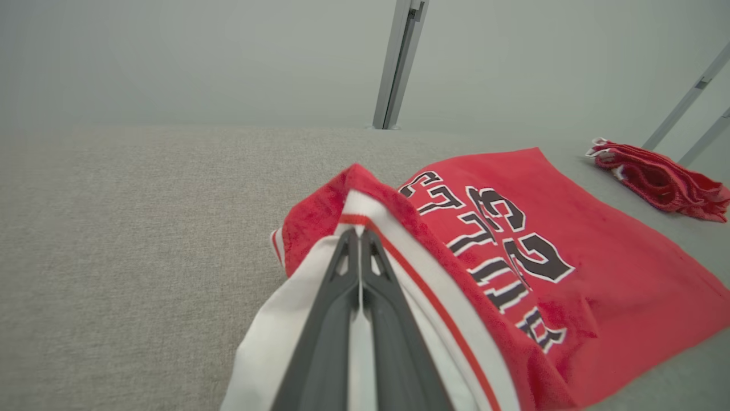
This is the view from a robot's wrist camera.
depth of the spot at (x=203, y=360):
5.4 in.
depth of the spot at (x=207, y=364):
5.3 in.
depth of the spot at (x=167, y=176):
9.3 in.
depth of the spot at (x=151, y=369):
5.1 in.
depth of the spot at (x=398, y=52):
23.8 in.
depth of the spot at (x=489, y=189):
10.0 in.
